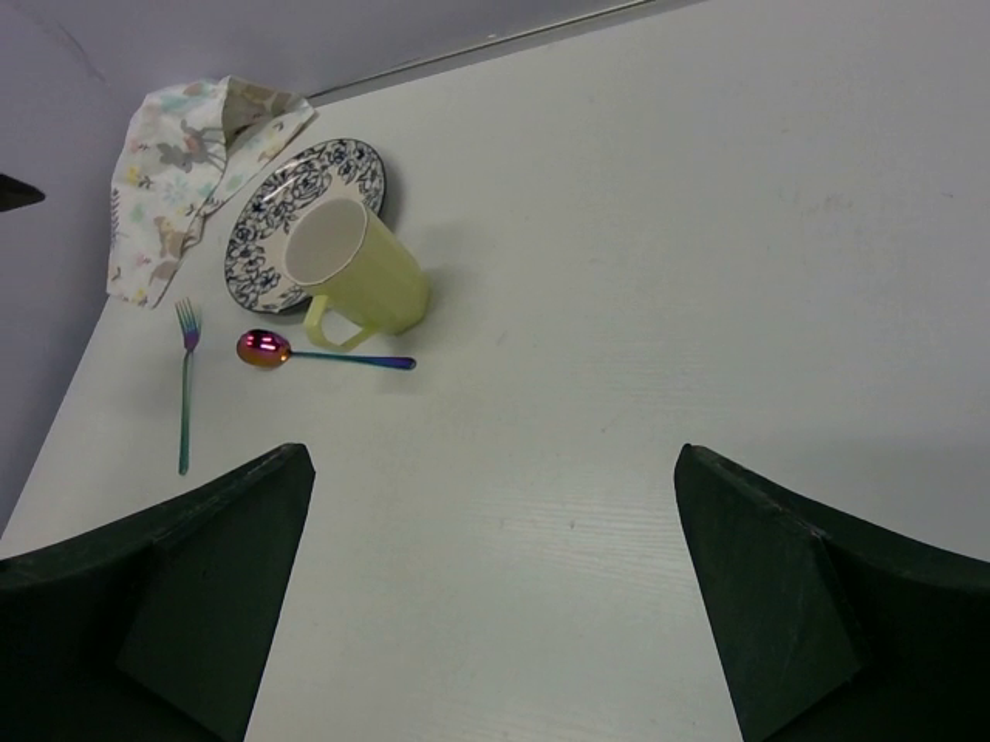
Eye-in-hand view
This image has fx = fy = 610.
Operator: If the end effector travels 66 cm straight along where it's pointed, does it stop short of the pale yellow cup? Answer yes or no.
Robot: No
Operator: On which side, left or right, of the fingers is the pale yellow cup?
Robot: left
